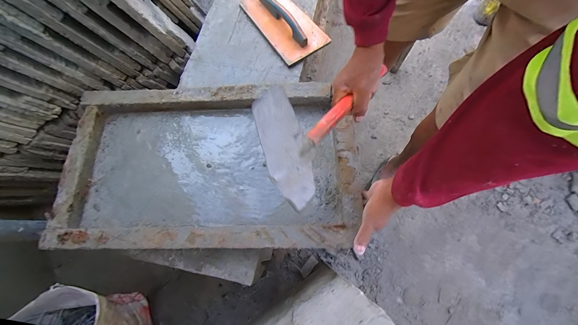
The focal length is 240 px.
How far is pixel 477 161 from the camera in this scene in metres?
0.28

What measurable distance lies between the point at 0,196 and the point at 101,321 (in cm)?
71.7

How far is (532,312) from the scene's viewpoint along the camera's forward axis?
0.86 m

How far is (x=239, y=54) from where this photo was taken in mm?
754

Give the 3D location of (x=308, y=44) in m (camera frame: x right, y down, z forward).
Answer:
(0.058, -0.357, 0.742)

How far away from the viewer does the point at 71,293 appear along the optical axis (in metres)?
0.68

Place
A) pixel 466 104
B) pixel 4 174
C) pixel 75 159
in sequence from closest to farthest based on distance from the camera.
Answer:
pixel 466 104, pixel 75 159, pixel 4 174

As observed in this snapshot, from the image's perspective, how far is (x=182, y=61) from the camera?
88.3 centimetres

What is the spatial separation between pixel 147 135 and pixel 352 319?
25.01 inches

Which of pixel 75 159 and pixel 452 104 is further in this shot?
pixel 75 159

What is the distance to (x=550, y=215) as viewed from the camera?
0.97 m

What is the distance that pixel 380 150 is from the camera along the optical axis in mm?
1089

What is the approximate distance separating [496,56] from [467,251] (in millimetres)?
759

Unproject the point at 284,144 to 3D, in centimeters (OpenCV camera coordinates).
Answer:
(-0.7, -2.7, 37.1)

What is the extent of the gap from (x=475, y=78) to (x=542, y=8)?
12.9 centimetres

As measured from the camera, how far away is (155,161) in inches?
24.98

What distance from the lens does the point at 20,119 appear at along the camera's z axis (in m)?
0.73

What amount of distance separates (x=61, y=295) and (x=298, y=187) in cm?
75.0

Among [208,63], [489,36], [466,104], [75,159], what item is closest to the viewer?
[466,104]

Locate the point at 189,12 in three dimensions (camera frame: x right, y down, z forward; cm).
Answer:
(-39.5, -59.5, 97.0)

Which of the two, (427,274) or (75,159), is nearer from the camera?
(75,159)

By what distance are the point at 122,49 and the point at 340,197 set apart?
78.9 centimetres

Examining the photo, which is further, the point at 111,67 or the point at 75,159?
the point at 111,67
